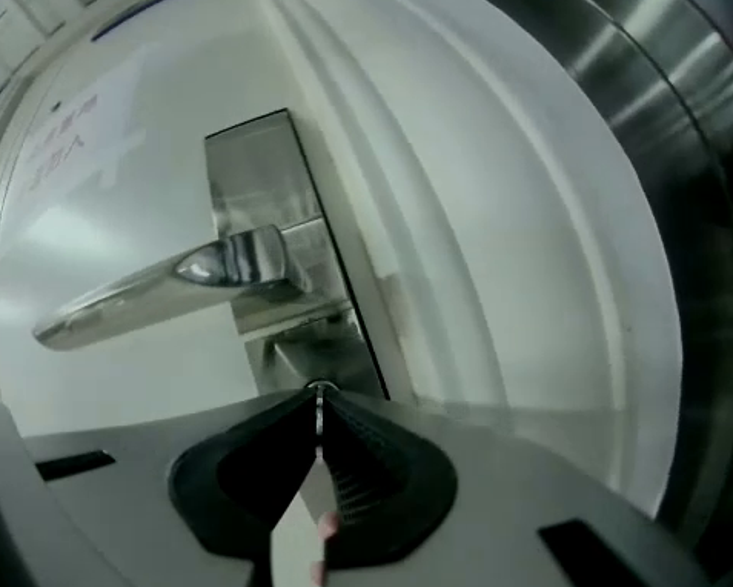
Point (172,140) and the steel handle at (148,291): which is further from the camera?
Looks like point (172,140).
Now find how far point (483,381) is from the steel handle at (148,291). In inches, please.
About 5.8 inches, straight-line.
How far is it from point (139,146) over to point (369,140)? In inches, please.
8.3 inches or so.
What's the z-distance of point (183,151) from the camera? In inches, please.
5.1 inches, roughly.
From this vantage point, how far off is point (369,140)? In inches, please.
Approximately 4.5 inches.
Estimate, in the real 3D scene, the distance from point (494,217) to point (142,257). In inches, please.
They're about 8.9 inches apart.
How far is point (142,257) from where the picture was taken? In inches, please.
Close to 4.7 inches.
